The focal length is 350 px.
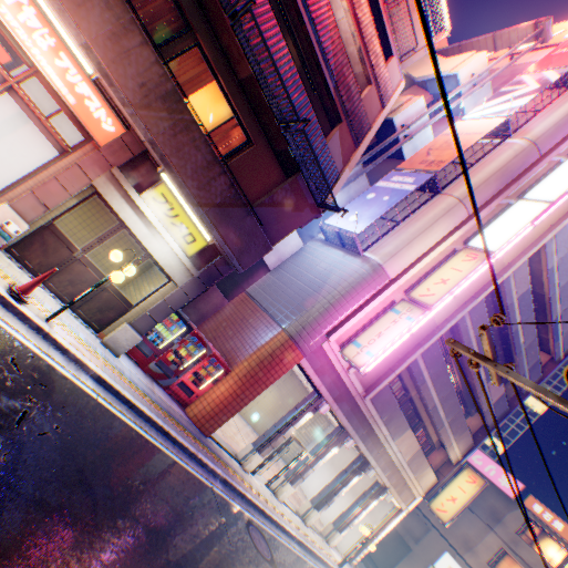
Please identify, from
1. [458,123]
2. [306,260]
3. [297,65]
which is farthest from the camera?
[458,123]

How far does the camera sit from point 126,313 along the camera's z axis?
33.5 ft

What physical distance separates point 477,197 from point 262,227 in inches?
395

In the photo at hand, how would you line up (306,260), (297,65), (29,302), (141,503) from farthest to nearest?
(306,260)
(297,65)
(29,302)
(141,503)

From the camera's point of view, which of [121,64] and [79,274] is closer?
[121,64]

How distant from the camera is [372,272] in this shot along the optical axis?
13765 millimetres

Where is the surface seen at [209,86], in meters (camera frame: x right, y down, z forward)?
(-2.02, -5.38, 9.85)

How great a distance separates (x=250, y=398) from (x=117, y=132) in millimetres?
9249

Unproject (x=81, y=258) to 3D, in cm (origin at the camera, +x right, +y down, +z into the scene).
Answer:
(-524, -65, 928)

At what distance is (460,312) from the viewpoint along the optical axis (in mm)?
16134

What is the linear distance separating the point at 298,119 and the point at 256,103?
2085mm

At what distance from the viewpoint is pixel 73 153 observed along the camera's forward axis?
29.2 ft

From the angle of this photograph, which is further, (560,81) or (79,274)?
(560,81)

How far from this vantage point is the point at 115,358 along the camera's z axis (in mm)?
10101

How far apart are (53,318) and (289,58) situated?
8947mm

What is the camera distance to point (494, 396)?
20.3m

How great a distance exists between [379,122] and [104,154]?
1067 centimetres

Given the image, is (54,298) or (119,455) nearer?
(119,455)

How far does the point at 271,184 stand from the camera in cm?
1110

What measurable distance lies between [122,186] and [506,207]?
1525 cm

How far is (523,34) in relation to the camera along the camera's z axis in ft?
68.0

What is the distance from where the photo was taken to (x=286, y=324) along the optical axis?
13.4 metres

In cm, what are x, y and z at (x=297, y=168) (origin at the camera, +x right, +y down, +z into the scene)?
(39, -327, 1019)
